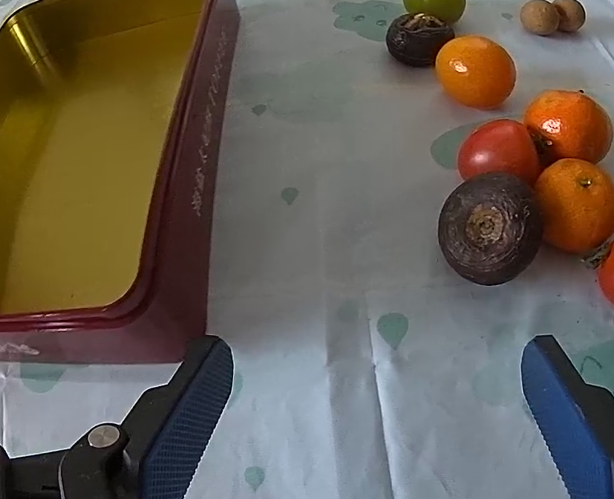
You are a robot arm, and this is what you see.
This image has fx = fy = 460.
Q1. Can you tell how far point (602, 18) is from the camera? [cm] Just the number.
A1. 23.1

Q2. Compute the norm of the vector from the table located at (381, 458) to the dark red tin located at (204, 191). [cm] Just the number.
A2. 12.2

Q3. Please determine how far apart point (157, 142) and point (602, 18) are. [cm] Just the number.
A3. 29.0

